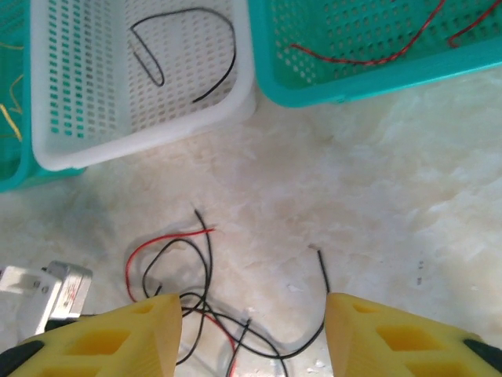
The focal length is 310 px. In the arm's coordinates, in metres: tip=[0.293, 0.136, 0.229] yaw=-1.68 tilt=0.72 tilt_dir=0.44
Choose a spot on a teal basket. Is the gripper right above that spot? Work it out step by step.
Teal basket: pixel (349, 29)
Going straight down, the gripper lands at: (349, 259)
Gap right in the picture: about 0.014 m
Gap up in the picture: about 0.229 m
Picture right, in the arm's axes = (cos(yaw), sin(yaw)) = (cos(-1.68), sin(-1.68)) = (-0.109, -0.994)
Picture up, in the arm's axes = (-sin(yaw), cos(yaw)) = (0.994, -0.109)
Move = gap right * picture right + gap up * picture up = 0.014 * (-0.109, -0.994) + 0.229 * (0.994, -0.109) = (0.226, -0.039) m
Target = tip + move = (0.293, 0.136) + (0.226, -0.039) = (0.519, 0.097) m
Length of the move = sqrt(0.226^2 + (-0.039)^2) = 0.229 m
Lined up (within 0.02 m)? 0.229 >= 0.02, so no
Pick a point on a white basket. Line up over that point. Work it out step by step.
White basket: pixel (98, 109)
Going straight down, the gripper lands at: (349, 259)
Gap right in the picture: about -0.295 m
Gap up in the picture: about 0.185 m
Picture right, in the arm's axes = (cos(yaw), sin(yaw)) = (cos(-1.68), sin(-1.68)) = (-0.109, -0.994)
Picture up, in the arm's axes = (-sin(yaw), cos(yaw)) = (0.994, -0.109)
Move = gap right * picture right + gap up * picture up = -0.295 * (-0.109, -0.994) + 0.185 * (0.994, -0.109) = (0.216, 0.273) m
Target = tip + move = (0.293, 0.136) + (0.216, 0.273) = (0.509, 0.409) m
Length of the move = sqrt(0.216^2 + 0.273^2) = 0.348 m
Already lined up (within 0.02 m)? 0.348 >= 0.02, so no
